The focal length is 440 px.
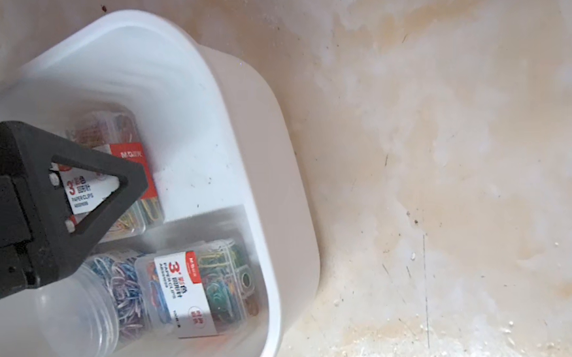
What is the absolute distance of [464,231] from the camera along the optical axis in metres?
0.203

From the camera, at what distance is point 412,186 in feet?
0.705

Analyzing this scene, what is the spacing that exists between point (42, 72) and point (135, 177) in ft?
0.205

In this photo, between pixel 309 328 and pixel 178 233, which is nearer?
pixel 309 328

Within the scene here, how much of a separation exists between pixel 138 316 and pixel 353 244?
14.4 cm

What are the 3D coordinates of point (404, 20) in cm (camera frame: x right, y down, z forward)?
(5.7, -6.7, 21.2)

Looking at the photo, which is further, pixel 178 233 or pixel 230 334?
pixel 178 233

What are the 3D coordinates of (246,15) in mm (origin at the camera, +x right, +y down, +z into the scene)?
(-18, -78, 257)

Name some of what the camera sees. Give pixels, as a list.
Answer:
- round clear tub (84,310)
- box (294,250)
- clear paper clip case (96,188)

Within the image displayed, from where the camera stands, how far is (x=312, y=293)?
226mm

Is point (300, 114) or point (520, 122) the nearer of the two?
point (520, 122)

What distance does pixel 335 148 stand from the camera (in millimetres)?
236

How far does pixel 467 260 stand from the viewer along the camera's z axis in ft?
0.666

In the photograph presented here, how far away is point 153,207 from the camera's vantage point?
29.7 cm

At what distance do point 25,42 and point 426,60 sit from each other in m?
0.284

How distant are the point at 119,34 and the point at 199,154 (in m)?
0.076

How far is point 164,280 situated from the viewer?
27.2 cm

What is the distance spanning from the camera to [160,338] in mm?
278
